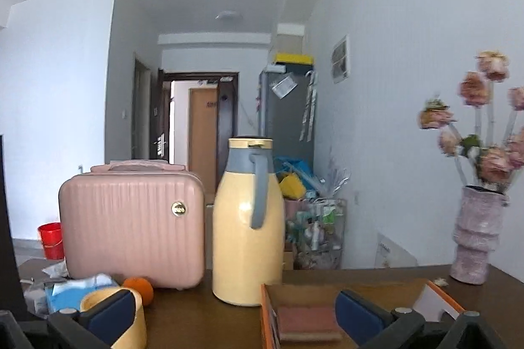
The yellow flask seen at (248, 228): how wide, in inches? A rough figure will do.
Approximately 5 inches.
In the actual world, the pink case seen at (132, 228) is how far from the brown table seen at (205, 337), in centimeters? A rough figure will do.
Approximately 25 centimeters.
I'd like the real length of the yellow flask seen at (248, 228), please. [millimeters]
Approximately 308 millimeters.
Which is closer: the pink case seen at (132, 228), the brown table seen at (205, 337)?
The brown table.
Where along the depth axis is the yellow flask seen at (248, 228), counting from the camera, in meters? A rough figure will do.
Approximately 0.55 meters.
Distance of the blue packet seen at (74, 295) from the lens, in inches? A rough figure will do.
Approximately 18 inches.
